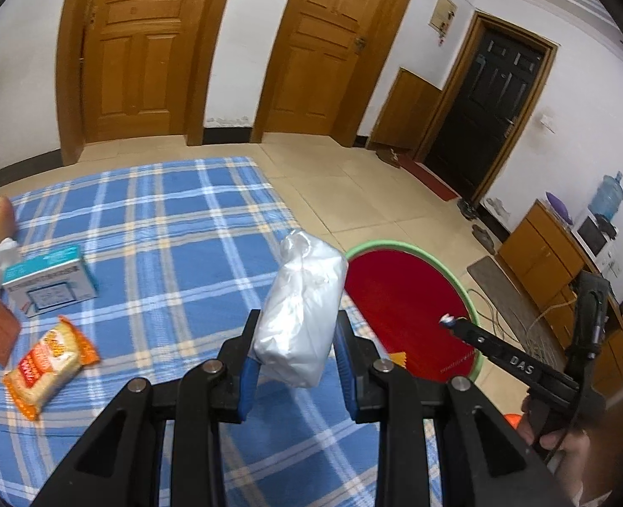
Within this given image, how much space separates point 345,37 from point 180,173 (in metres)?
2.058

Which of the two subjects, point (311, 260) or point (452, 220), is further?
point (452, 220)

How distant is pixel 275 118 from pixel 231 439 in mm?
2112

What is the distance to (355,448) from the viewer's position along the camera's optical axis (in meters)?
0.152

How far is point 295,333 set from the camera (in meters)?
0.094

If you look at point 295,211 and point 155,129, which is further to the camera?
point 155,129

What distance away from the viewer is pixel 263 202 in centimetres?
32.6

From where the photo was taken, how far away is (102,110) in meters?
1.091

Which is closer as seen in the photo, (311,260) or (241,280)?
(311,260)

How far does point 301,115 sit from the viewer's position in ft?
6.398

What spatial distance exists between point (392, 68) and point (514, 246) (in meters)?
1.734

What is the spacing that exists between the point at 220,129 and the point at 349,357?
1.765 metres

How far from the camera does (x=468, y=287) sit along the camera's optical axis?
1279mm

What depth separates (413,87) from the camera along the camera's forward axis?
192.0 cm

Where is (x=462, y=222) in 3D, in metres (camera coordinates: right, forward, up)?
(1.259, 1.887, 0.257)

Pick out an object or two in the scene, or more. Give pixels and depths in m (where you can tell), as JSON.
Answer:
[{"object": "bin", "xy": [406, 305], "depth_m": 0.438}, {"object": "blue plaid table", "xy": [157, 233], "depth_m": 0.237}, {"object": "white plastic packet", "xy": [303, 310], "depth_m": 0.102}, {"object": "orange snack packet", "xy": [46, 366]}]

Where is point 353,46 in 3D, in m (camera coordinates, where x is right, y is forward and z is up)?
(0.368, 1.613, 1.704)

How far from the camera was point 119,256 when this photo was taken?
20.3 cm
